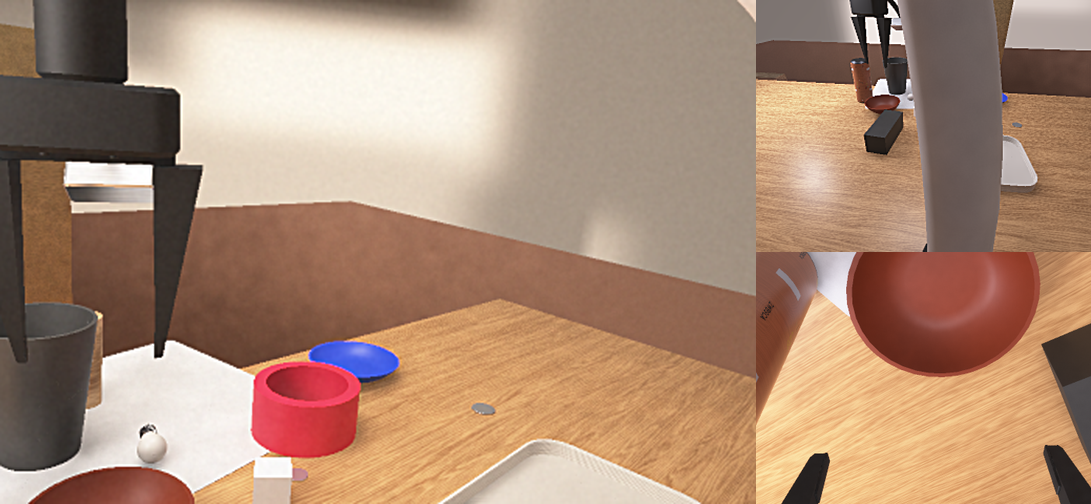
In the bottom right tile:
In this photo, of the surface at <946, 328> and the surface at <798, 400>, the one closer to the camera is the surface at <946, 328>.
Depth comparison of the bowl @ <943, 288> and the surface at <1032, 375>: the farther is the surface at <1032, 375>.
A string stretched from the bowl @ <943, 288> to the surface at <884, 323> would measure 1.6 inches.
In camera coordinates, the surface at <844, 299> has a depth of 9.3 inches.
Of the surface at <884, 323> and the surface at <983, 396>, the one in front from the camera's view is the surface at <884, 323>.
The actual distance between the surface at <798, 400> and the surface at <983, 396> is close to 5.5 inches.
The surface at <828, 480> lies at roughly 13.8 inches from the camera.
